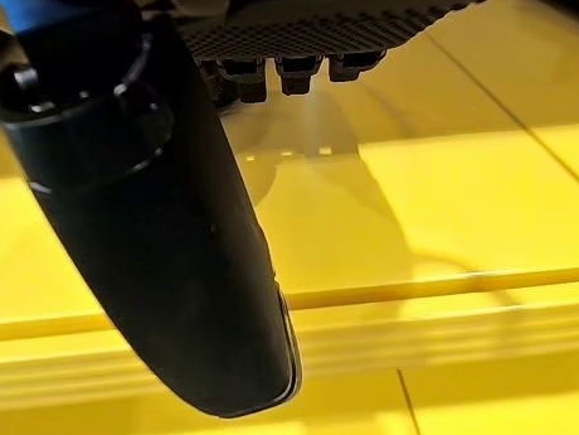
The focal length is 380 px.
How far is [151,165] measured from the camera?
0.058m

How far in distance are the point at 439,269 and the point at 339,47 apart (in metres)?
0.123

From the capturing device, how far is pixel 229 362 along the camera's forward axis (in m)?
0.086

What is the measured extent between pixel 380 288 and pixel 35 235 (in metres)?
0.177

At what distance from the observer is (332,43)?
7.3 cm

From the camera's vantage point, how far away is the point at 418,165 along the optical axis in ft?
0.724

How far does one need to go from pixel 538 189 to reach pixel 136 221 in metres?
0.207

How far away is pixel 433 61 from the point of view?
0.321 metres

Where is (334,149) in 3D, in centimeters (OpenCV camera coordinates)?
(2.7, -4.3, 23.5)

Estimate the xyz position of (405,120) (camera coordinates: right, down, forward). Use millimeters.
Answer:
(76, -65, 255)

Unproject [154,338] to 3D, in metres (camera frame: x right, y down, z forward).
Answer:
(-0.028, 0.024, 0.078)

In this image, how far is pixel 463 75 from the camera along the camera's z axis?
29.9 cm

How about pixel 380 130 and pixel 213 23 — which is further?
pixel 380 130

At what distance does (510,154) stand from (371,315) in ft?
0.439

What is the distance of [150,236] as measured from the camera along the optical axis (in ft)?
0.207

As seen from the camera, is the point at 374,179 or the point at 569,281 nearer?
the point at 569,281

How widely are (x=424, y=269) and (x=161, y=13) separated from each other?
0.148 meters

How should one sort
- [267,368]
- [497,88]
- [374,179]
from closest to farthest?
[267,368], [374,179], [497,88]

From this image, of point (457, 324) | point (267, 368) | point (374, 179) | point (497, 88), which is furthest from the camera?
point (497, 88)

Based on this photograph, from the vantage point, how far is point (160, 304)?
0.072 meters

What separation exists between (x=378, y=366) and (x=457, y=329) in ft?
0.119

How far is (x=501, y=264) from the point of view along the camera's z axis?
17.2cm

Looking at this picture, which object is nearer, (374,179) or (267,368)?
(267,368)
